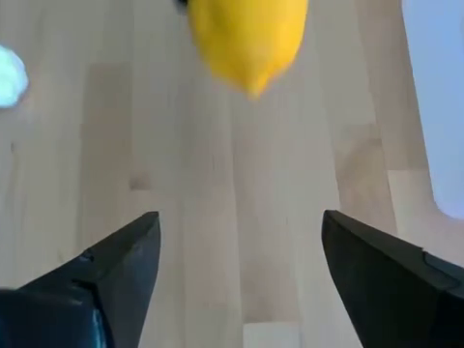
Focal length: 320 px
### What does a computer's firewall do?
It filters network traffic to block unwanted connections.

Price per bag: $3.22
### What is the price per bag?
$3.22 per bag

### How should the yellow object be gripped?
Gently, around its sides

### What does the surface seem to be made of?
It seems to be made of light wood.

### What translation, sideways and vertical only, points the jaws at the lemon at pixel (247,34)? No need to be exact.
Shift it 0.00 meters to the right and 0.06 meters up.

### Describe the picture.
Two dark gripper fingers reach over a light wooden surface, with a blurry yellow object at the top and pale objects near the edges.

